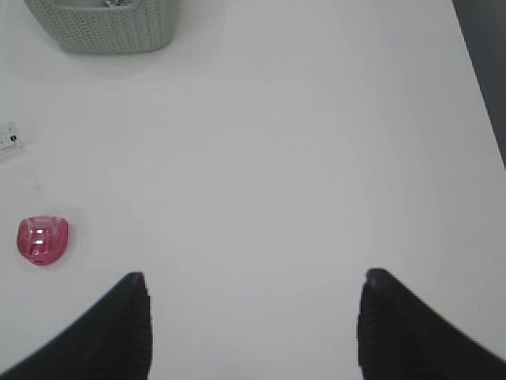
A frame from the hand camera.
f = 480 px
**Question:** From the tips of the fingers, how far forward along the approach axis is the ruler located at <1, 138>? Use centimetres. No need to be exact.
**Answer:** About 33 centimetres.

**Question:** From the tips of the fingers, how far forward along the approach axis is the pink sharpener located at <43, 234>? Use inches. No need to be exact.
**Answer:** Close to 10 inches.

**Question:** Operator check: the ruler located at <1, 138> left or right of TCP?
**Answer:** It's left for the ruler located at <1, 138>.

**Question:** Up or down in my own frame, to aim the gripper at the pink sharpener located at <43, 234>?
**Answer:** It's down in the gripper's frame.

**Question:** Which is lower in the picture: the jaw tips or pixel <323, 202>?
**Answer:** In the picture, the jaw tips appear lower than pixel <323, 202>.

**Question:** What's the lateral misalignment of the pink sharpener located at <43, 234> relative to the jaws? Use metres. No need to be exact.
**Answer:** 0.17 metres left, roughly.

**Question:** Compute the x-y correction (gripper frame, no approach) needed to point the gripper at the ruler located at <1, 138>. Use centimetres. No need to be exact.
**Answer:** You'd move 23 centimetres left and 7 centimetres down.

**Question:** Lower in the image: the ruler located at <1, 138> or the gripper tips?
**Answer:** In the image, the gripper tips appear lower than the ruler located at <1, 138>.

